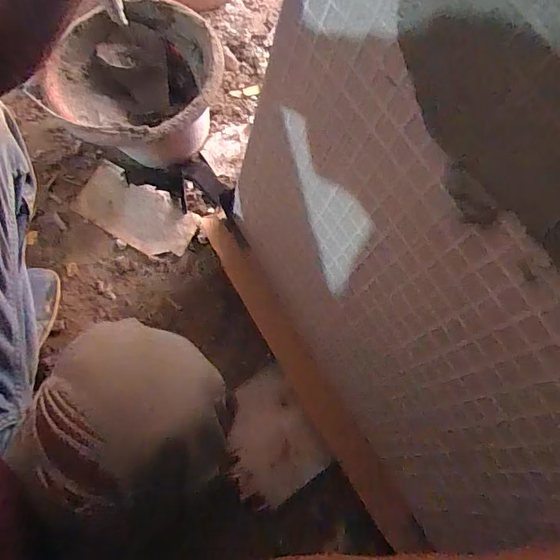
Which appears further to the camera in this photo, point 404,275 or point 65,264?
point 65,264

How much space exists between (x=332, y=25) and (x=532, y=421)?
0.361 meters

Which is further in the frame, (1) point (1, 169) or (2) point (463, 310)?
(1) point (1, 169)

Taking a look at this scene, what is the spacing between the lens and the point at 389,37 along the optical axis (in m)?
0.329

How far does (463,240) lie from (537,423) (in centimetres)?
16.0

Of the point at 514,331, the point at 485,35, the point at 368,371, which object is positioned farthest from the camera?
the point at 368,371

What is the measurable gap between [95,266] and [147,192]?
0.151 meters

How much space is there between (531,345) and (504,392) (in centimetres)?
6.2

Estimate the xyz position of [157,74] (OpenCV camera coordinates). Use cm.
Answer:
(-20.1, -33.8, 74.7)

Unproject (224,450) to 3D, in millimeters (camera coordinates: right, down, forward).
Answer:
(-39, 119, 316)

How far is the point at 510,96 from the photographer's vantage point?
0.276 m

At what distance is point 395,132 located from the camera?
1.201 feet

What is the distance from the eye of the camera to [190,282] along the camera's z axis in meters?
0.746

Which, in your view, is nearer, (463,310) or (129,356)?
(129,356)

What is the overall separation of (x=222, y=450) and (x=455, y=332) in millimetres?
224

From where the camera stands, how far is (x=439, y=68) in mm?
308

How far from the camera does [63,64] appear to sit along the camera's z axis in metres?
0.708

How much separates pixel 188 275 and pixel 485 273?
510 mm

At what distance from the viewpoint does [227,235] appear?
0.732 m

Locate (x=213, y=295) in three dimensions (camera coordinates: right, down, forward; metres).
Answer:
(-0.108, 0.025, 0.732)

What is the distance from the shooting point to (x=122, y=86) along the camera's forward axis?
759 millimetres

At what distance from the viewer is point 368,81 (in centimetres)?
36.7

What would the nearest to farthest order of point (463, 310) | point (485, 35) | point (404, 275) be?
point (485, 35) → point (463, 310) → point (404, 275)
